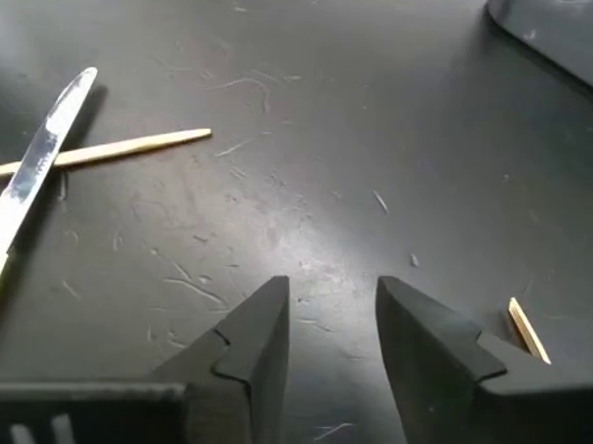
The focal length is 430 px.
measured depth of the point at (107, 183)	22 cm
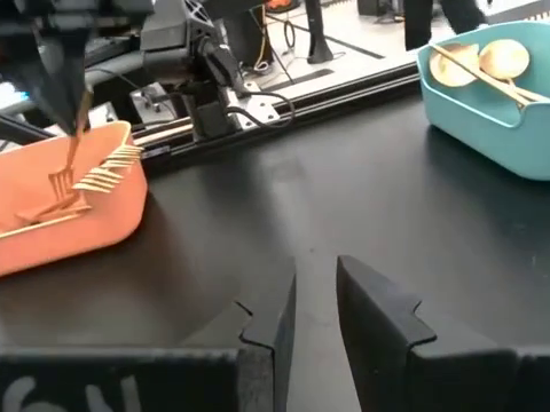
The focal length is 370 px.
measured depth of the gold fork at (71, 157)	43 cm
